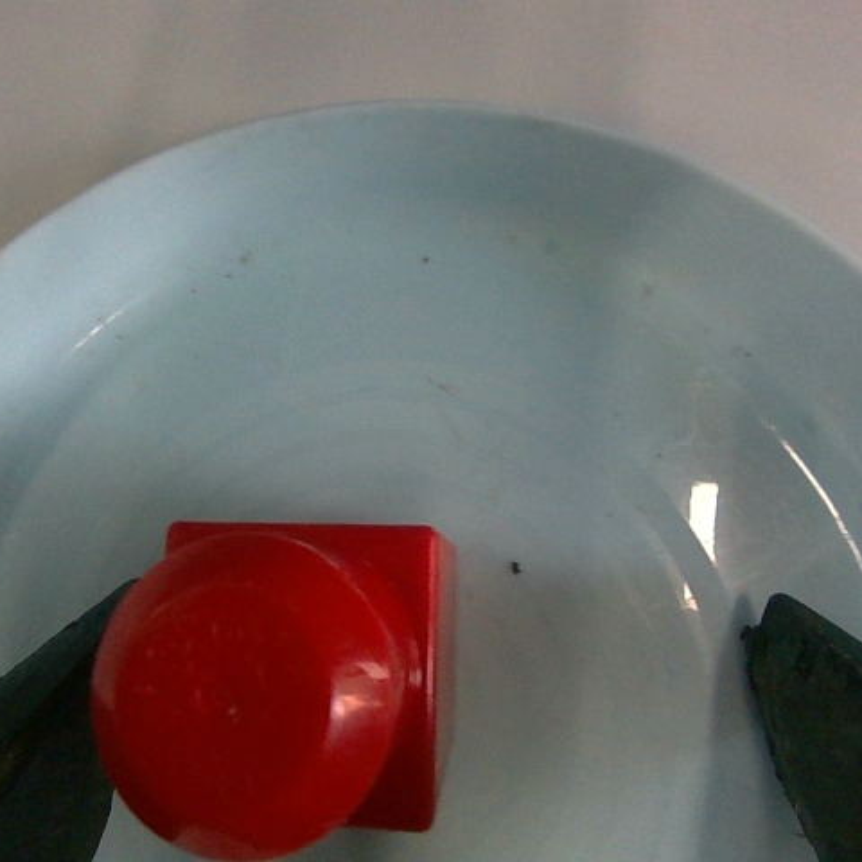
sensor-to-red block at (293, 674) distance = 65 mm
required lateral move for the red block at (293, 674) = Left
